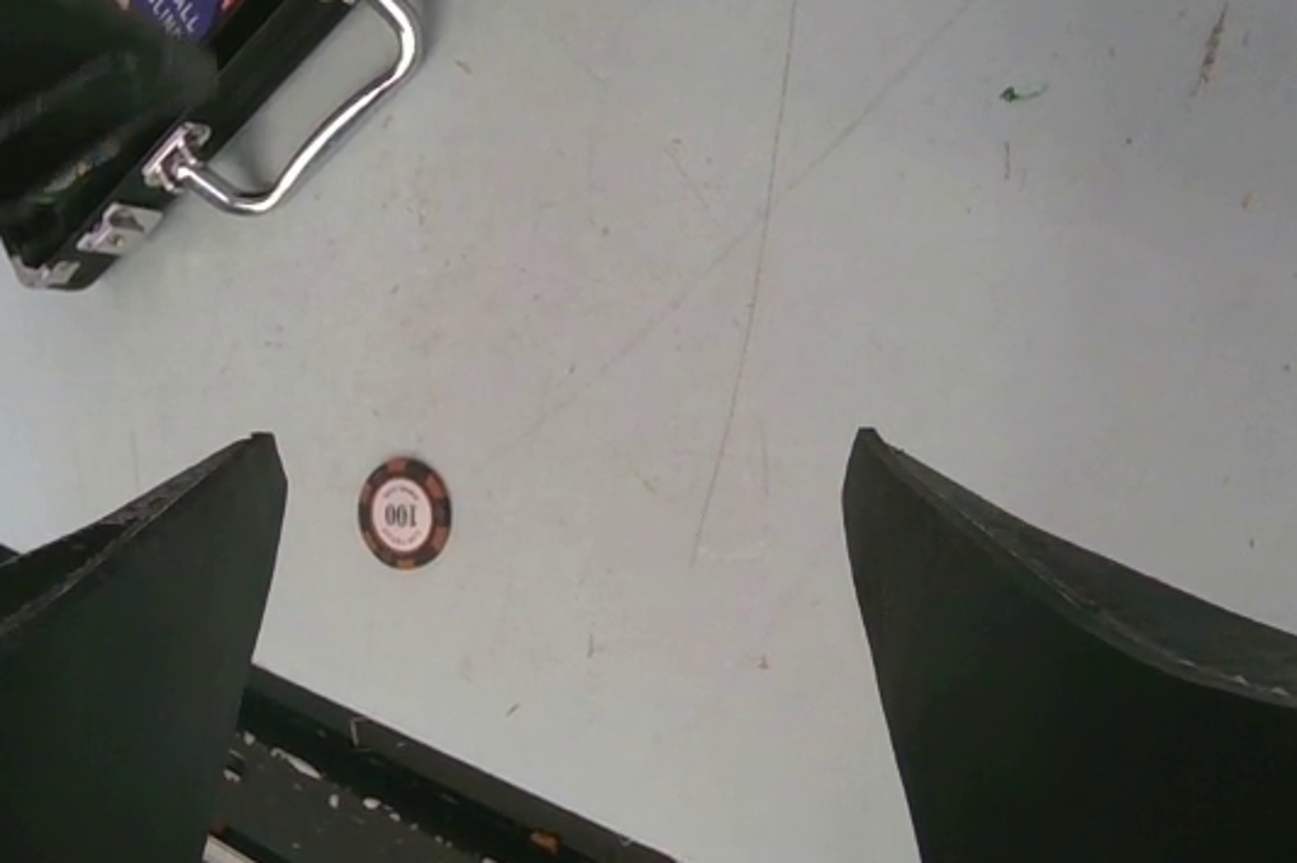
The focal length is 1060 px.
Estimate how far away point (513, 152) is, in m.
0.37
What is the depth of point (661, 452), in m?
0.34
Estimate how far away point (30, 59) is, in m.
0.24
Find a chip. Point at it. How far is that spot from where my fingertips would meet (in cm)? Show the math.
Where the fingertips would meet: pixel (558, 460), depth ≈ 14.9 cm
Chip: pixel (405, 505), depth ≈ 38.3 cm
Ahead = object depth − fingertip depth = 38.3 − 14.9 = 23.4 cm
Right of the fingertips ≈ -5.8 cm
Down from the fingertips ≈ 4.3 cm
Distance = √(ahead² + right² + down²) = √(23.4² + (-5.8)² + 4.3²) = 24.5 cm
